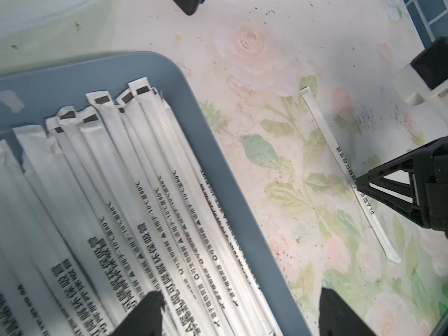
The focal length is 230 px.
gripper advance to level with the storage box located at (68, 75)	3.7 inches.
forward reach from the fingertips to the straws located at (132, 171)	3.6 inches.
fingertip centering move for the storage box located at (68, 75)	Left 4.4 inches, up 2.7 inches.
